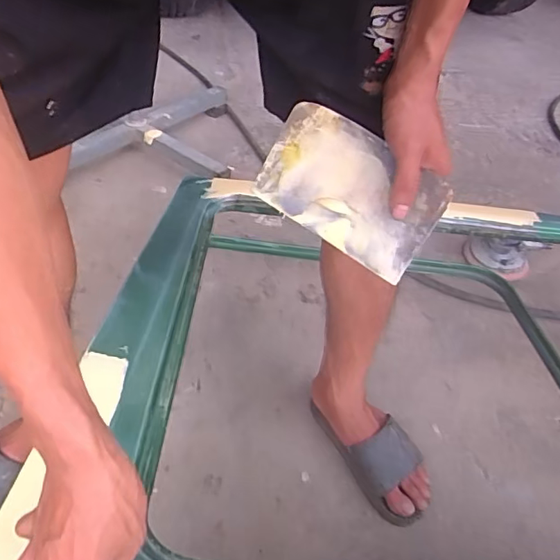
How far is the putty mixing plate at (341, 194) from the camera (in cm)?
48.6
